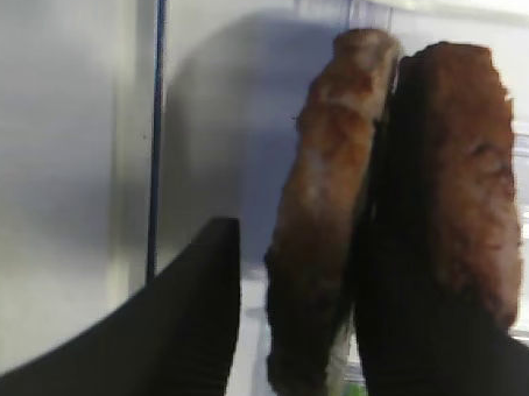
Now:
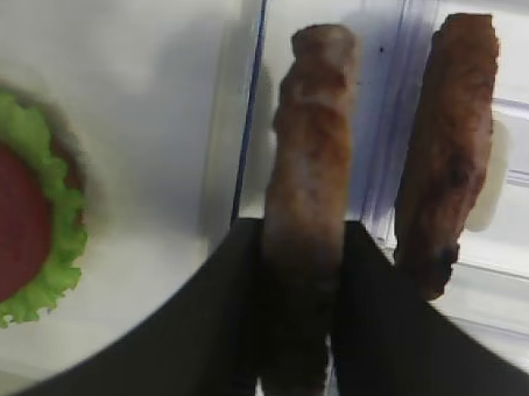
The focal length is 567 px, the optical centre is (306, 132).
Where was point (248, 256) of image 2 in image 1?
on the gripper
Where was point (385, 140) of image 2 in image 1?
hidden
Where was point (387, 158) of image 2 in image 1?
hidden
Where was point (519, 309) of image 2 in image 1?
hidden
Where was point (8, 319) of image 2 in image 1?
out of view
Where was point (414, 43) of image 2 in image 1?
hidden
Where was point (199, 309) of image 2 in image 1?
on the gripper
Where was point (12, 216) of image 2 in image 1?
out of view
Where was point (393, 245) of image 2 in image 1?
hidden
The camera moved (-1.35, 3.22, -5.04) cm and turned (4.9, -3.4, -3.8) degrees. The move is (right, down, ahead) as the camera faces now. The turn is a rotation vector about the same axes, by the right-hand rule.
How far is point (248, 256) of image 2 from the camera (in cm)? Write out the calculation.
Match in image 1: it moves with the camera, so can't triangulate
Depth by eye ≈ 9.9 cm
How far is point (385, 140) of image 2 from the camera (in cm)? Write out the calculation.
Match in image 1: hidden, so can't triangulate
Depth by eye ≈ 24.3 cm
